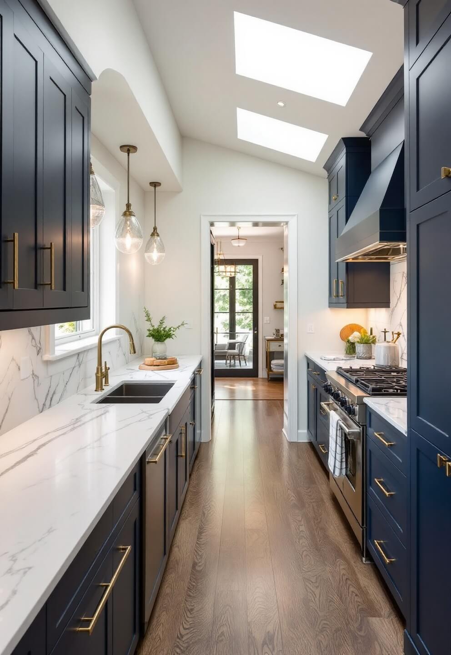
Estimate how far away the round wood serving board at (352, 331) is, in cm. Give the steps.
Endpoints: (340, 337), (362, 326)
Actual size ≈ 25.5 cm
Size in pixels = √((362 - 340)² + (337 - 326)²) = 25 px
Focal length ≈ 450 px
Distance = focal length · actual size / size in pixels = 450 · 25.5 / 25 = 459.0 cm
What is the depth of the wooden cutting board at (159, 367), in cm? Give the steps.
Endpoints: (138, 367), (179, 367)
Actual size ≈ 32.3 cm
Size in pixels = 179 - 138 = 41 px
Distance = focal length · actual size / size in pixels = 450 · 32.3 / 41 = 354.5 cm
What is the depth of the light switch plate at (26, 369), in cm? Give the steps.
Endpoints: (25, 356), (25, 379)
Actual size ≈ 10.1 cm
Size in pixels = 379 - 356 = 23 px
Distance = focal length · actual size / size in pixels = 450 · 10.1 / 23 = 197.6 cm
